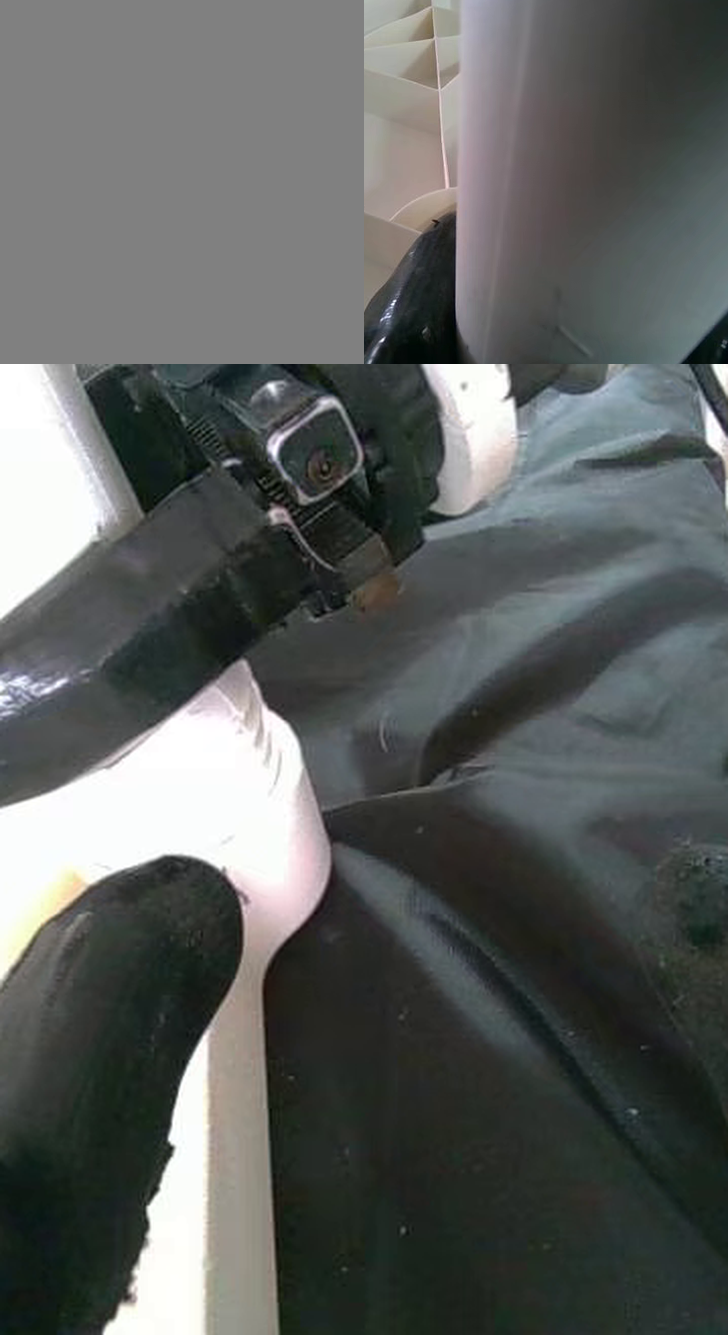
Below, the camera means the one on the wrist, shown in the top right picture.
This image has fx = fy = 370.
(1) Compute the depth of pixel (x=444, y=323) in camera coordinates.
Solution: 5.6cm
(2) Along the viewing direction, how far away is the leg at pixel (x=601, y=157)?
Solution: 5.1cm
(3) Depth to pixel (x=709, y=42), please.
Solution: 4.4cm
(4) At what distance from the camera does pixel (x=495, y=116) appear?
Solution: 5.4cm
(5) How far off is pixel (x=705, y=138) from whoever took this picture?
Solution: 4.9cm
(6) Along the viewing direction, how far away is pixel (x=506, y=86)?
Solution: 5.1cm
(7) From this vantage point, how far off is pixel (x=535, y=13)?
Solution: 4.6cm
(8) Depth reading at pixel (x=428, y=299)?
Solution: 5.7cm
